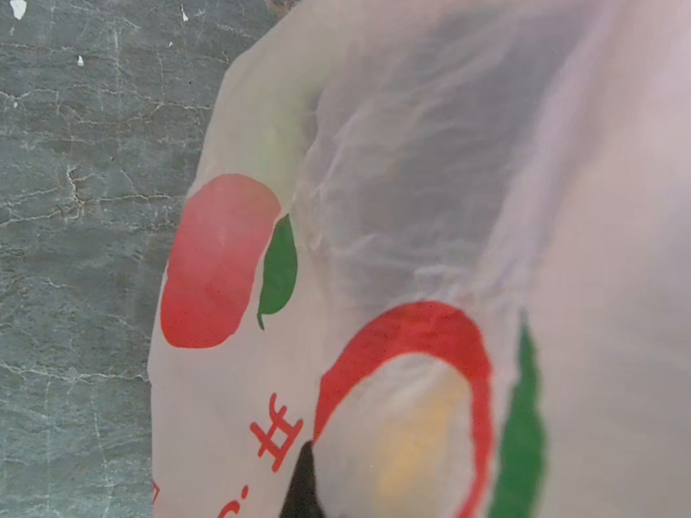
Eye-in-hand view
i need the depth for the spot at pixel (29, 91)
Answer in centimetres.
18.2 centimetres
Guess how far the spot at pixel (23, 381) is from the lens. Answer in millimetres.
168 millimetres
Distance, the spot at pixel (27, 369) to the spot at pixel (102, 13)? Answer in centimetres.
15.2 centimetres
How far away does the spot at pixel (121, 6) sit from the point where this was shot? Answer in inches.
7.9 inches
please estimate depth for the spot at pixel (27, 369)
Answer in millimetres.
169 millimetres
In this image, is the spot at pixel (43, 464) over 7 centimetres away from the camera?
yes
